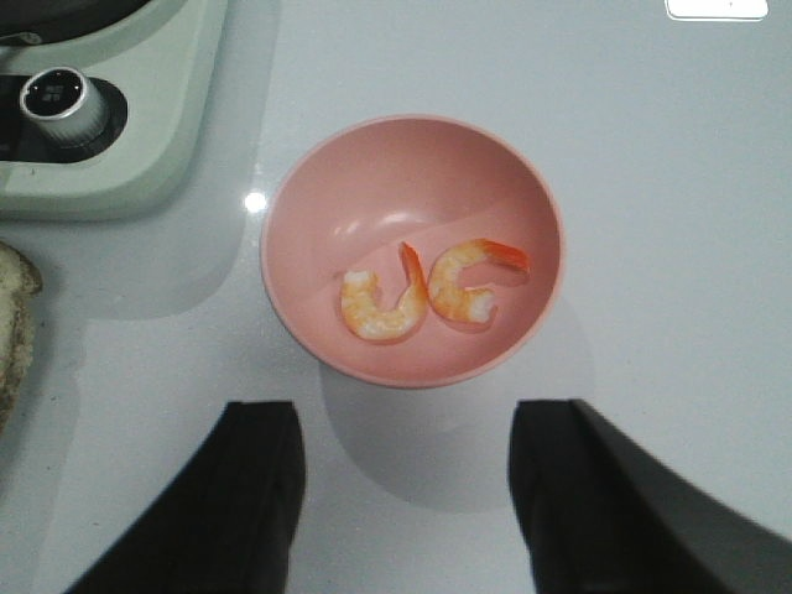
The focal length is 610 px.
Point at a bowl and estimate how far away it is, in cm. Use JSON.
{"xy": [430, 182], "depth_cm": 32.4}
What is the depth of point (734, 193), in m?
0.346
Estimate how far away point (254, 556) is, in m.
0.078
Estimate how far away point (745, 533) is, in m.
0.073
